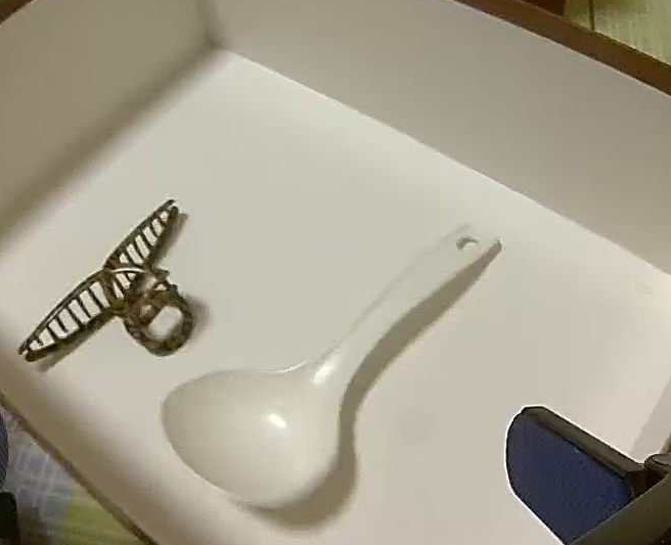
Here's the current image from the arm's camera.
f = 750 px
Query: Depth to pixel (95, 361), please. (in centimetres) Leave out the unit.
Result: 34.8
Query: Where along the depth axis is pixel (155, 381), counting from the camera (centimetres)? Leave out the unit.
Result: 34.1
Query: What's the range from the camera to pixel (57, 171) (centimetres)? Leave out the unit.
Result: 41.0
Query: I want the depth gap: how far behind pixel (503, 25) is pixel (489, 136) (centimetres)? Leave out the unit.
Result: 5.7
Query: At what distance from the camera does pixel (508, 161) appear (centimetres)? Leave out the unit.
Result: 37.6
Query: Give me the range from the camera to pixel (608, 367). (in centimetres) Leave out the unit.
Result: 32.8
